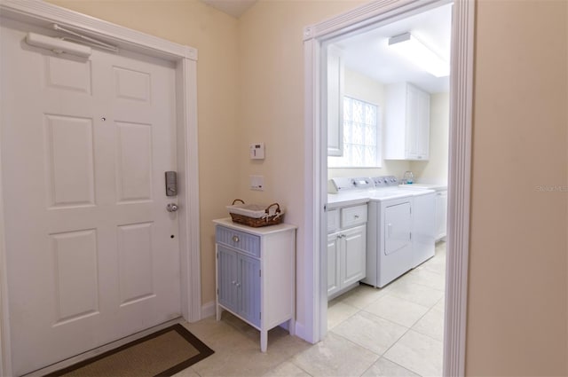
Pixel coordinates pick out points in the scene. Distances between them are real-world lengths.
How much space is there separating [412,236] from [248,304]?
82.4 inches

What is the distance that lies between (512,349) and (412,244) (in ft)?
6.68

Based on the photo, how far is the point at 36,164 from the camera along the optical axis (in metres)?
1.64

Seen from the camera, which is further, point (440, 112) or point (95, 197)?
point (440, 112)

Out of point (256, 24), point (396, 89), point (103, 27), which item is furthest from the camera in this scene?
point (396, 89)

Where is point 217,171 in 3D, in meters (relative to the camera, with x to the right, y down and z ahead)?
(-0.54, -0.14, 2.35)

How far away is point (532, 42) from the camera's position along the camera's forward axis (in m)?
1.13

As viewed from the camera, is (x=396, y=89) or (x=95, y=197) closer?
(x=95, y=197)

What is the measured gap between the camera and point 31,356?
166 cm

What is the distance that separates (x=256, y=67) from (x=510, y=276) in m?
2.07

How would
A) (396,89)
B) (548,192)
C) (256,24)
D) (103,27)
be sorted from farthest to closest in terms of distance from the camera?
(396,89), (256,24), (103,27), (548,192)

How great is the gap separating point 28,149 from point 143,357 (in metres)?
1.41

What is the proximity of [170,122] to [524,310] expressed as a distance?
233cm

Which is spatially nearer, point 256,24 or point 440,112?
point 256,24

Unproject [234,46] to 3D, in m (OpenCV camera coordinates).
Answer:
(-0.42, -1.21, 2.43)

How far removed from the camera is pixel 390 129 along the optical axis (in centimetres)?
410

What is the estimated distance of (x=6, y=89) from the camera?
5.04 ft

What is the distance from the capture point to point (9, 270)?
5.16 ft

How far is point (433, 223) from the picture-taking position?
145 inches

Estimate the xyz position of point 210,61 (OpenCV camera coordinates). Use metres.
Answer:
(-0.58, -1.01, 2.27)

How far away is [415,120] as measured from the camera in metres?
4.18

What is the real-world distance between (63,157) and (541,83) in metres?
2.43

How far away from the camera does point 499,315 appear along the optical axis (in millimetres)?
1248
